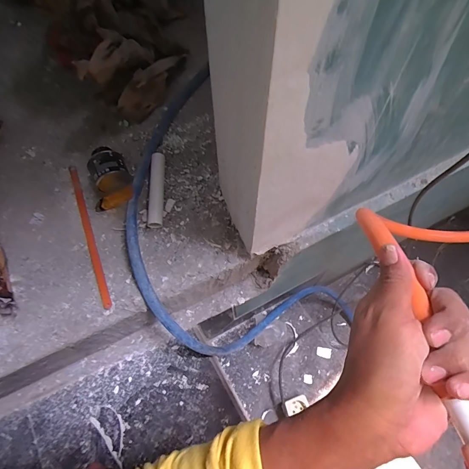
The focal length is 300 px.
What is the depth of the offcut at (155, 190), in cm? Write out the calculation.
Opposite edges: (158, 152), (154, 228)
Physical span ≈ 14.1 cm
Span in the image = √((158 - 154)² + (228 - 152)²) = 76 px
Distance = focal length × physical span / span in the image = 300 × 14.1 / 76 = 55.7 cm
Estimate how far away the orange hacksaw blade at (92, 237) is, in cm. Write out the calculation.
Opposite edges: (70, 167), (108, 309)
Physical span ≈ 26.5 cm
Span in the image = √((108 - 70)² + (309 - 167)²) = 147 px
Distance = focal length × physical span / span in the image = 300 × 26.5 / 147 = 54.1 cm
